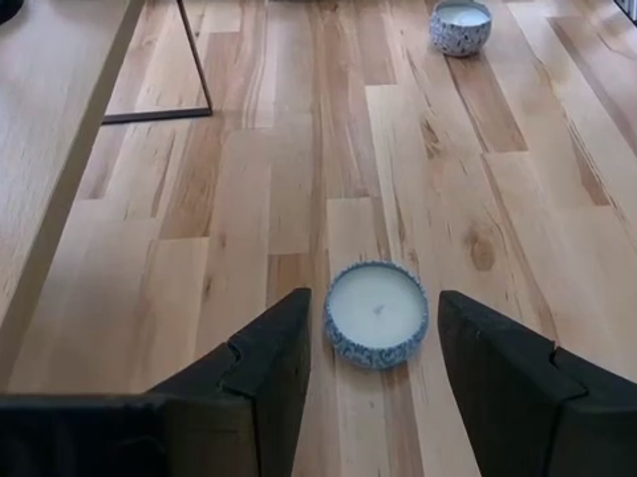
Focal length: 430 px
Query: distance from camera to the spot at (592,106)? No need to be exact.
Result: Approximately 39 centimetres.
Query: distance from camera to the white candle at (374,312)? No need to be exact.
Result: Approximately 26 centimetres.
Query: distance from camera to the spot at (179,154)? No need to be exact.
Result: Approximately 38 centimetres.
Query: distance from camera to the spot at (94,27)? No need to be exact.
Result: Approximately 23 centimetres.
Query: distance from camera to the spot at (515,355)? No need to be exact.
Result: Approximately 7 centimetres.
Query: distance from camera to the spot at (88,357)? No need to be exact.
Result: Approximately 28 centimetres.
